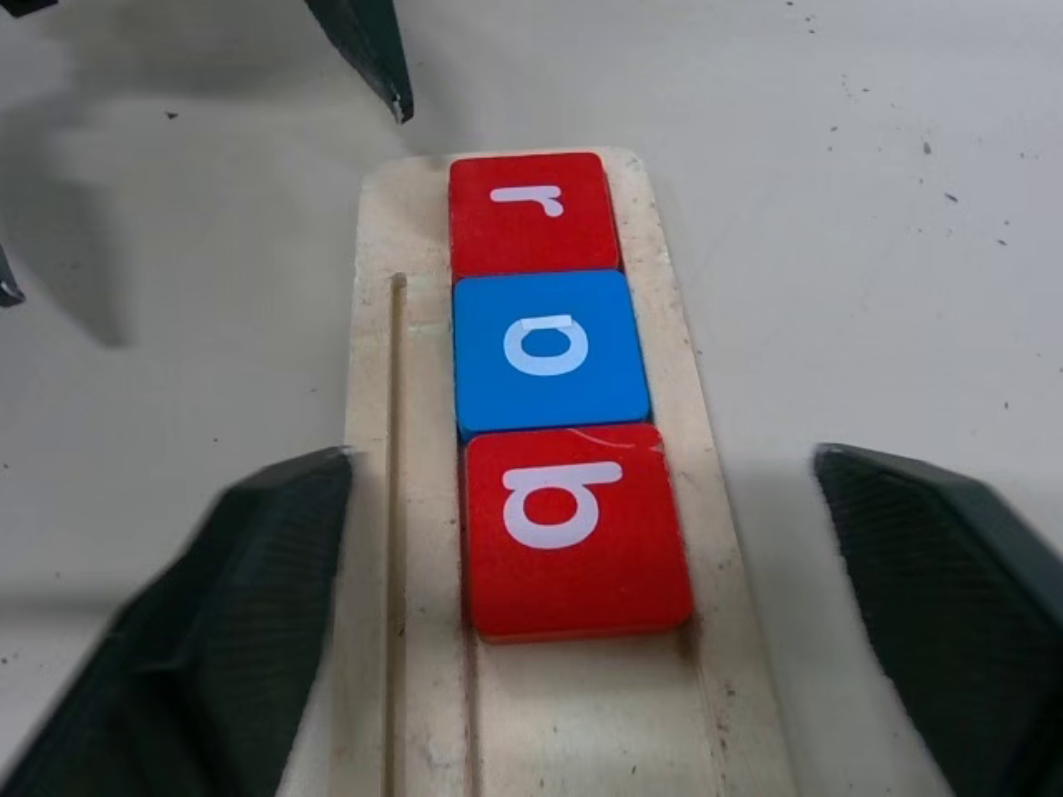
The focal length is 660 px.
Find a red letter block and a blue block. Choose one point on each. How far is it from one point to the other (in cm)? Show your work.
Red letter block: at (577, 555), depth ≈ 9.2 cm
Blue block: at (548, 356), depth ≈ 11.0 cm
Offset in the image plane ≈ 2.9 cm
Depth offset = 11.0 − 9.2 = 1.8 cm
Distance = √(offset in the image plane² + depth offset²) = √(2.9² + 1.8²) = 3.4 cm
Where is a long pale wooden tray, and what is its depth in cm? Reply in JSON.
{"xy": [440, 713], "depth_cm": 9.0}
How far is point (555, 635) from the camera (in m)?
0.088
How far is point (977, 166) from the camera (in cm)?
14.7
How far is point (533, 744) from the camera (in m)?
0.089
